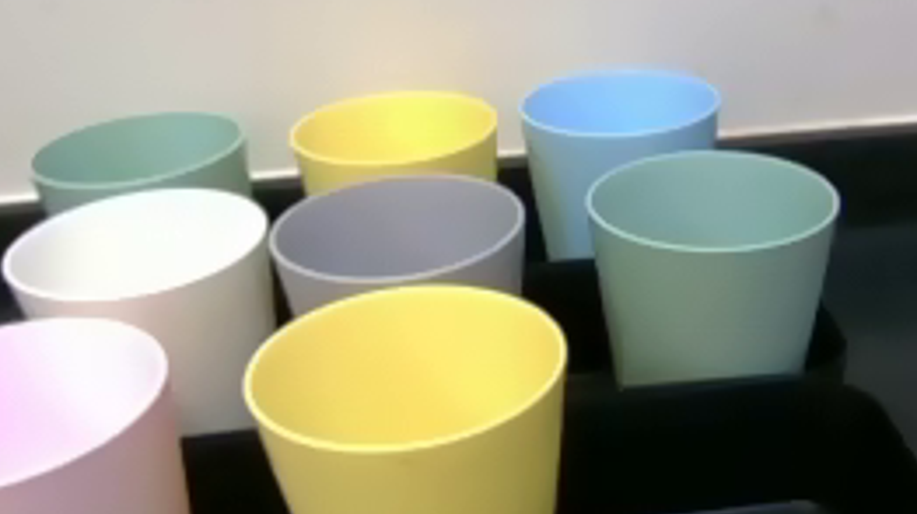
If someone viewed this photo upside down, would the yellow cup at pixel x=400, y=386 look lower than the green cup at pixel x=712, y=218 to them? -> no
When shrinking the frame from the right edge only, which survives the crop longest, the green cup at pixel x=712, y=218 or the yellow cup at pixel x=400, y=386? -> the yellow cup
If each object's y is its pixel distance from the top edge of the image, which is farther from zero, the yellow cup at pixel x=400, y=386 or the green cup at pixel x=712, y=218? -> the yellow cup
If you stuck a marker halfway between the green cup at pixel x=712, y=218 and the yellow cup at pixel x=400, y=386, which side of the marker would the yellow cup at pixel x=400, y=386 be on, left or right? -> left
